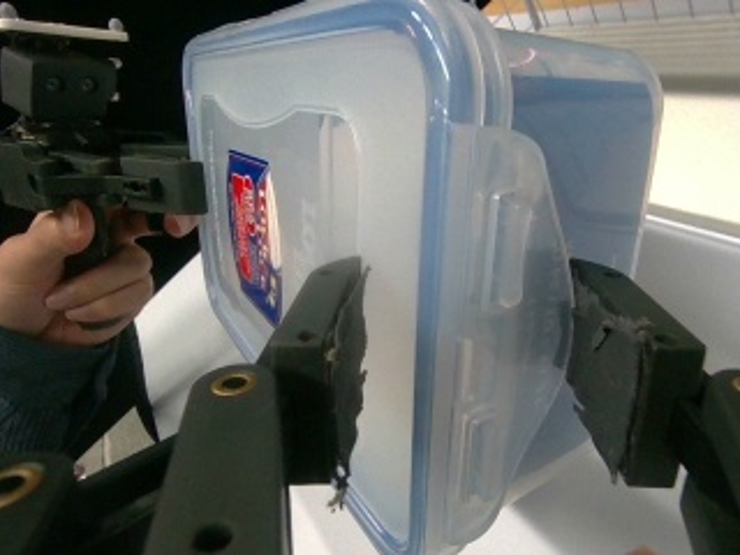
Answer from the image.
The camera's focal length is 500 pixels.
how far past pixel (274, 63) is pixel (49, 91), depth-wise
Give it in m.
0.092 m

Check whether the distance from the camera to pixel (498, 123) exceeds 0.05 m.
Yep

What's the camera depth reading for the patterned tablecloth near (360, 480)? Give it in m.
No patterned tablecloth in this image

